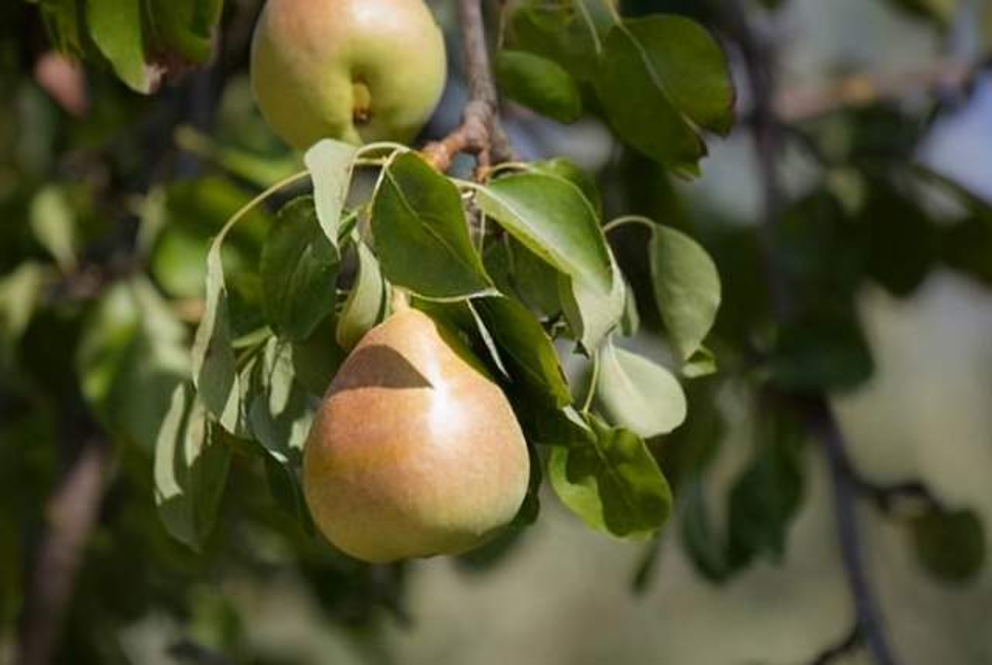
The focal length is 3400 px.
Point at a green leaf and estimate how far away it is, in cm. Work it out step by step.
Position in the image: (217, 352)
Endpoints: (211, 247), (227, 430)
Apparent size = √((227 − 211)² + (430 − 247)²) = 184 px
True size ≈ 6.1 cm
Distance = focal length × true size / apparent size = 3400 × 6.1 / 184 = 112.7 cm
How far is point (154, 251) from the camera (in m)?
1.660
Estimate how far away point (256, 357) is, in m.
1.191
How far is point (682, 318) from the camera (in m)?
1.267
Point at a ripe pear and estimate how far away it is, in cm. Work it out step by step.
Position in the image: (413, 448)
Endpoints: (406, 557), (419, 312)
Apparent size = √((419 − 406)² + (557 − 312)²) = 245 px
True size ≈ 7.9 cm
Distance = focal length × true size / apparent size = 3400 × 7.9 / 245 = 109.6 cm
